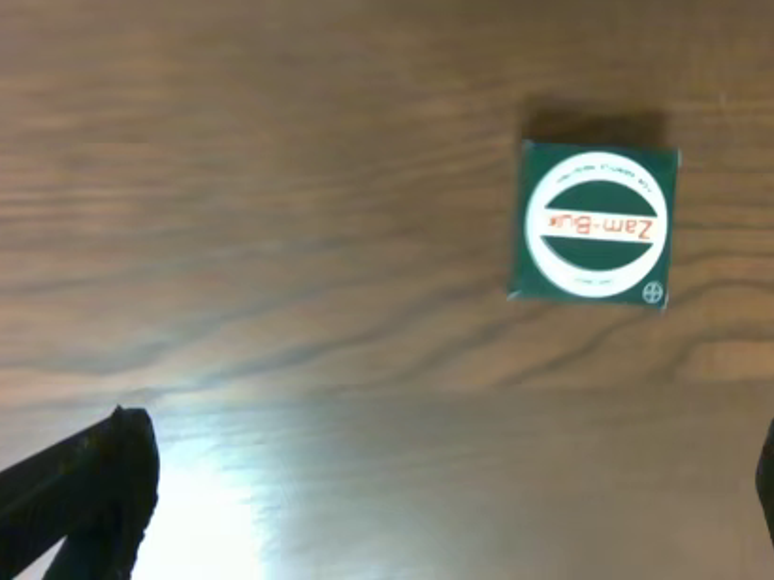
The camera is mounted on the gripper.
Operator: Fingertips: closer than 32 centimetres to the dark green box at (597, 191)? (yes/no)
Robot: yes
